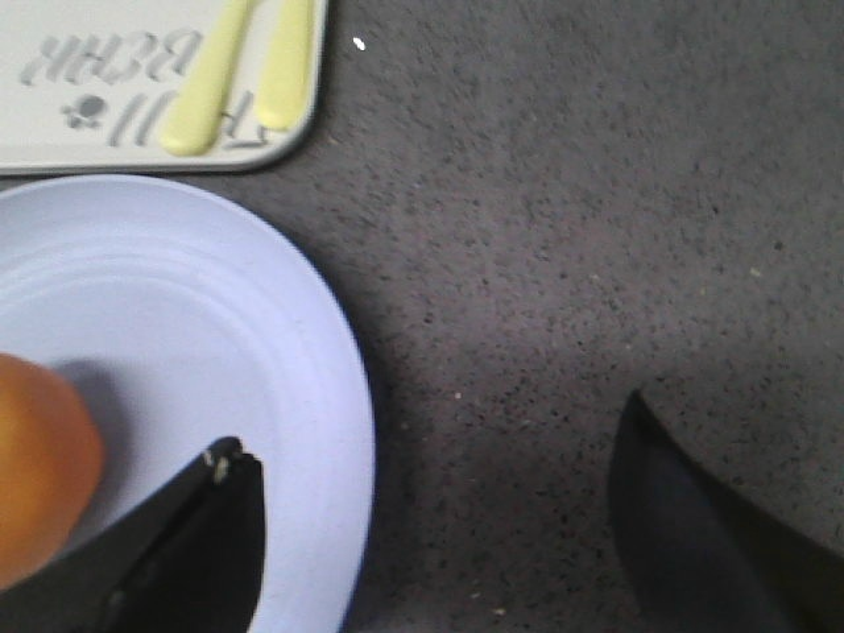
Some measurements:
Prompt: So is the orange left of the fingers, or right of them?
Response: left

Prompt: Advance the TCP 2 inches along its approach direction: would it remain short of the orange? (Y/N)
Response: Y

